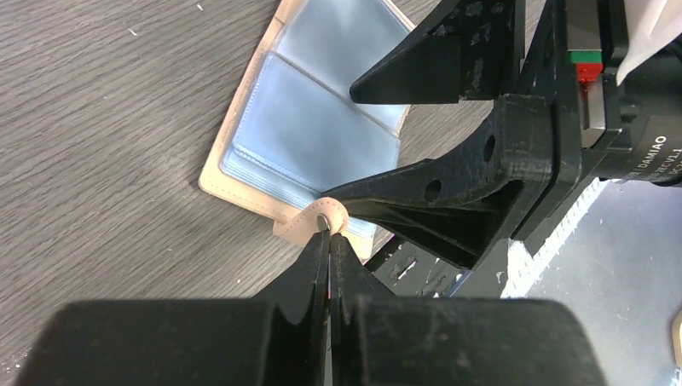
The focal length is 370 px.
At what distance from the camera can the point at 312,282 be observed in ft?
0.303

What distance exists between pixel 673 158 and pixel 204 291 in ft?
0.649

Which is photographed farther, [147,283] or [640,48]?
[147,283]

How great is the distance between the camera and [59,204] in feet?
0.502

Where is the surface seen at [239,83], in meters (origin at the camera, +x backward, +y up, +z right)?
(-0.192, 0.057, -0.053)

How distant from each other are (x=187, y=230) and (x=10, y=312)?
0.244 ft

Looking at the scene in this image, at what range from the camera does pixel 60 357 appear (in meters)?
0.030

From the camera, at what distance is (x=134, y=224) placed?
0.552 feet

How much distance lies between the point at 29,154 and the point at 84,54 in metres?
0.048

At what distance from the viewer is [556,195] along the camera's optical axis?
0.305ft

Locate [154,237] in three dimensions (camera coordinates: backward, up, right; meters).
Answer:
(-0.173, -0.021, -0.089)

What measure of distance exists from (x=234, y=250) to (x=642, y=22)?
0.181 metres

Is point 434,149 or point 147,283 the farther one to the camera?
point 434,149

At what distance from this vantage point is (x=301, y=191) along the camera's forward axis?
0.622ft

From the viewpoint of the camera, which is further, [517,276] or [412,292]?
[517,276]

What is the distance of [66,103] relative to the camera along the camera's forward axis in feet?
0.505

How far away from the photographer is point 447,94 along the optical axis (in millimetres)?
200

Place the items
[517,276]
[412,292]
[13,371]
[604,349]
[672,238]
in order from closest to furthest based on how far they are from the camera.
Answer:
[13,371] < [412,292] < [517,276] < [604,349] < [672,238]

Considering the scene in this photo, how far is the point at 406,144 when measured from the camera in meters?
0.253

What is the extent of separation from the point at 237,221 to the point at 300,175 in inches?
1.64

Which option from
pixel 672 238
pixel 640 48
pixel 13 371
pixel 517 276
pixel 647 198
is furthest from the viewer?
pixel 672 238

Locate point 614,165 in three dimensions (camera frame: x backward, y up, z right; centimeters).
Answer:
(-12.6, 0.9, 9.3)

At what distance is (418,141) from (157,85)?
0.166 m
